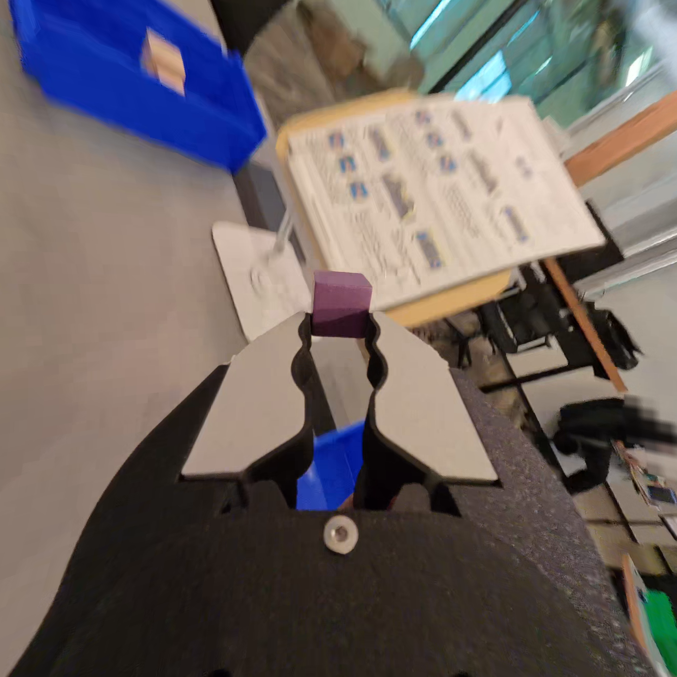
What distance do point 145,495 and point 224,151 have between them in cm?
59.3

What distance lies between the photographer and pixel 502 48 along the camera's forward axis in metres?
4.598

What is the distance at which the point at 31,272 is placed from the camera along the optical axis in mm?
284

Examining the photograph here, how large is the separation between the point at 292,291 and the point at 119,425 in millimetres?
326

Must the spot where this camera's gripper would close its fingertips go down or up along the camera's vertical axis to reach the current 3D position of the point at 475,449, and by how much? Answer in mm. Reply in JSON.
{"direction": "down", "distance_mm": 37}

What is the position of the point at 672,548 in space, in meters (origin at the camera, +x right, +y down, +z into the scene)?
(4.285, 2.690, 3.639)

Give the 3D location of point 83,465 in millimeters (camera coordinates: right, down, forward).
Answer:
(-230, 115, 255)

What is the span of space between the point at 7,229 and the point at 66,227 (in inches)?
1.84

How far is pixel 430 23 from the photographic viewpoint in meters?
4.760

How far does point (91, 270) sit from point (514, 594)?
1.409ft

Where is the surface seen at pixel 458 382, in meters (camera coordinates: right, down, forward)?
(0.037, 0.014, 0.087)

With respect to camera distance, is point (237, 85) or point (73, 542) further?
point (237, 85)

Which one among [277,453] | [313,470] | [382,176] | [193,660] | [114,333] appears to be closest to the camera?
[193,660]

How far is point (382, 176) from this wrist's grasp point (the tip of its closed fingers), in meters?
0.331

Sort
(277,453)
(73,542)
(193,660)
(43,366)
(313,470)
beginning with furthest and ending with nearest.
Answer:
(313,470), (43,366), (73,542), (277,453), (193,660)

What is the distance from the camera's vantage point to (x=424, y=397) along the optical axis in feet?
0.269

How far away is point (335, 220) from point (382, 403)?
13.35 inches

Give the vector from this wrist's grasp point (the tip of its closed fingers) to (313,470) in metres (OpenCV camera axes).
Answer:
(-0.037, 0.204, 0.274)

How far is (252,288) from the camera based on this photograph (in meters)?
0.466

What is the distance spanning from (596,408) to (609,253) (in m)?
2.740

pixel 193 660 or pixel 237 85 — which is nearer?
pixel 193 660

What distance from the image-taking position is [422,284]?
35.8cm

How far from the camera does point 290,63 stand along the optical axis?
2.971 meters

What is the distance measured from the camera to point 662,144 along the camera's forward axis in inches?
101.43

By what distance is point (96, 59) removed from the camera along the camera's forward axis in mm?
336

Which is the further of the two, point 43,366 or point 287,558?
point 43,366

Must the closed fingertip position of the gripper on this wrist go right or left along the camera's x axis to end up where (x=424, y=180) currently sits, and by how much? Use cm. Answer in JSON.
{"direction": "right", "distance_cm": 11.7}
